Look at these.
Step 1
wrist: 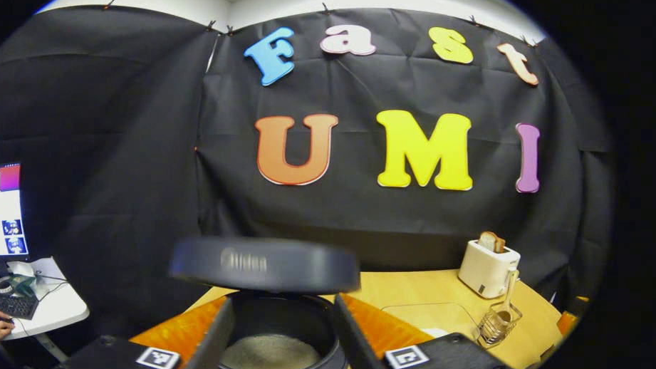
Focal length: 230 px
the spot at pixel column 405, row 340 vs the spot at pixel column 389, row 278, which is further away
spot at pixel column 389, row 278
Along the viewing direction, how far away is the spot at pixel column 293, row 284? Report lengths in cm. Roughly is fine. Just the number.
13
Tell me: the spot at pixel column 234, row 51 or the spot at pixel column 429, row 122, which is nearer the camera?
spot at pixel column 429, row 122
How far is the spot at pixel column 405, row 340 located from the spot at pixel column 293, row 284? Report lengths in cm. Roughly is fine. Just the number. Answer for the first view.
8
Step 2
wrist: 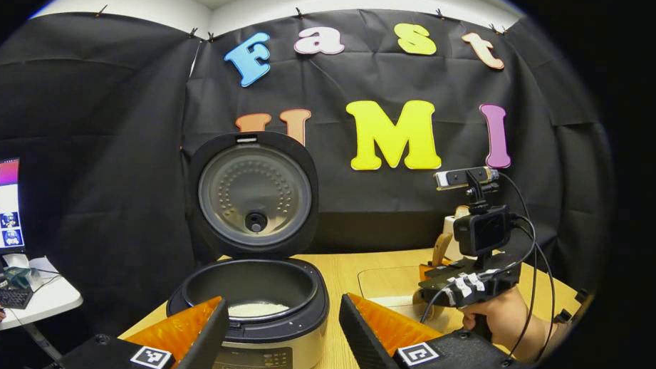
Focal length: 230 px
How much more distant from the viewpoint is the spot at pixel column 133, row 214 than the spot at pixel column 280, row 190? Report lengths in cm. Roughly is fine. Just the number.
26
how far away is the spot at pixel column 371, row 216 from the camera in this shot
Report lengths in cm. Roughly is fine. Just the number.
77
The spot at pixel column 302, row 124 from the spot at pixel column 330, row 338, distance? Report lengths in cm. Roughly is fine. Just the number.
75
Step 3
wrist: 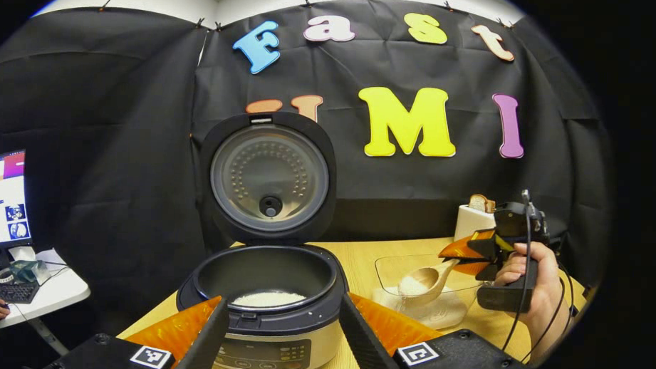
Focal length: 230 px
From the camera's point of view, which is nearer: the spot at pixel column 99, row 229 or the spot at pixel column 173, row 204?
spot at pixel column 99, row 229
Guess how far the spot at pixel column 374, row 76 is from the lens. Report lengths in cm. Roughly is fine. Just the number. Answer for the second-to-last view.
76
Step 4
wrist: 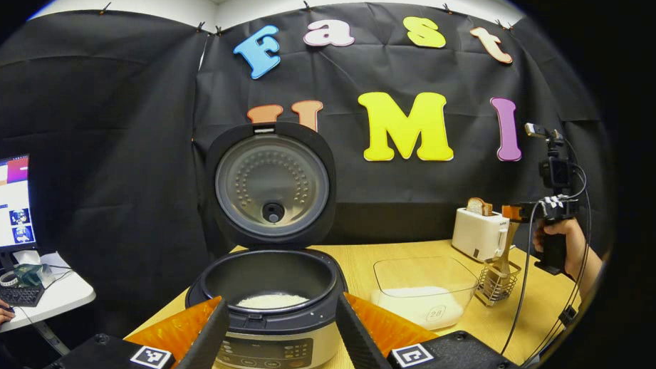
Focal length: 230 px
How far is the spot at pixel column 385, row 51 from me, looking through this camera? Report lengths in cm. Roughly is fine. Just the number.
73
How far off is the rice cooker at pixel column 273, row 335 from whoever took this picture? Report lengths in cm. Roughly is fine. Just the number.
16
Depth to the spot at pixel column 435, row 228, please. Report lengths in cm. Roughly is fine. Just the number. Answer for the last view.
77
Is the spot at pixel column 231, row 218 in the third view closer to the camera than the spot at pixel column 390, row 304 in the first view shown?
yep
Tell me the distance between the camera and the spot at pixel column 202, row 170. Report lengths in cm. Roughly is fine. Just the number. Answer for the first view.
79
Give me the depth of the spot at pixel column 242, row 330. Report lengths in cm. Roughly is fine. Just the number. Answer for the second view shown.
17
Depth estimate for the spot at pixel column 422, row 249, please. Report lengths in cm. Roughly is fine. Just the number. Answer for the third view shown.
67
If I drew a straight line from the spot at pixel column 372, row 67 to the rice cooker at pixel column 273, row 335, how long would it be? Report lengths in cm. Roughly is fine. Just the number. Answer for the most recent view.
92
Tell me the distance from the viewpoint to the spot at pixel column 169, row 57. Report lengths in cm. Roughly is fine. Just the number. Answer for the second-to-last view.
68
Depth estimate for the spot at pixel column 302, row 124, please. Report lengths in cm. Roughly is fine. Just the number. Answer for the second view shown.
80
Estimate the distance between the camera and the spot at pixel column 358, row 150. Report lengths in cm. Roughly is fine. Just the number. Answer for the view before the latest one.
76
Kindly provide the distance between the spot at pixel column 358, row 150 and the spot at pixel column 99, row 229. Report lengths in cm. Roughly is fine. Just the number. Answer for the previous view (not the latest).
99
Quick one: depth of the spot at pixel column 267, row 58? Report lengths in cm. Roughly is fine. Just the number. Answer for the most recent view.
83
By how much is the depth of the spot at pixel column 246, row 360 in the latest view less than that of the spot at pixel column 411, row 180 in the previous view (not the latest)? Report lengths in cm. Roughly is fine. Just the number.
57
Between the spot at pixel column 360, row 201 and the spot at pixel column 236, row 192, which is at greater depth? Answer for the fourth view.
spot at pixel column 360, row 201
